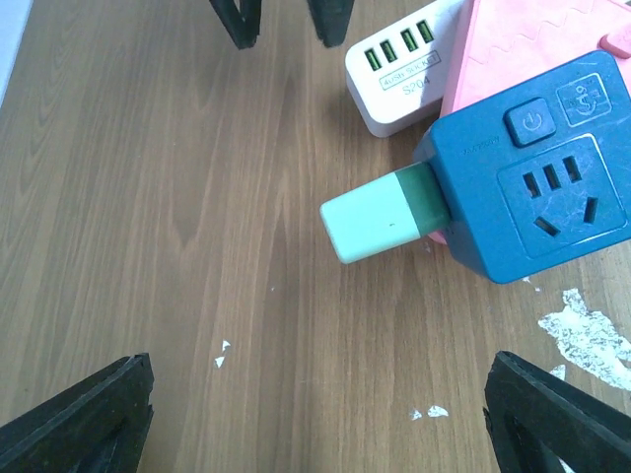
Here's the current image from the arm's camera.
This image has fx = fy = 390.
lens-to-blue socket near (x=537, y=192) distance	12cm
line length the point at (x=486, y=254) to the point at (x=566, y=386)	6cm
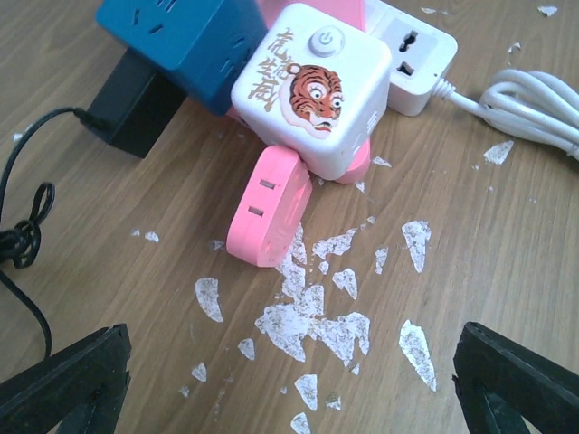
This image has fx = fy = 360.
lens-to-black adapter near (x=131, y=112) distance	19cm
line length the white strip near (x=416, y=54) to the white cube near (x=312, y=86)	13cm
